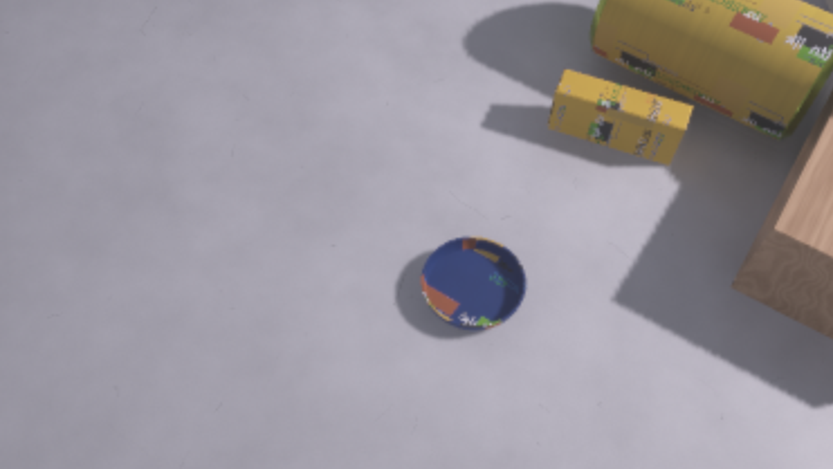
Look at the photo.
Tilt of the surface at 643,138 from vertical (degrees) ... 0°
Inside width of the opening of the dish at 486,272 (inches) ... 1.9 inches
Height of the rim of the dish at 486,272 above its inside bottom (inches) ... 0.3 inches
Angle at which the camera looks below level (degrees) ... 56°
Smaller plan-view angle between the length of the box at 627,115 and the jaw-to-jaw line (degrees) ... 21°
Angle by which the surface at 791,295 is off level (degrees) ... 90°
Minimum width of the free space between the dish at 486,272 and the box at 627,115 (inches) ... 3.5 inches
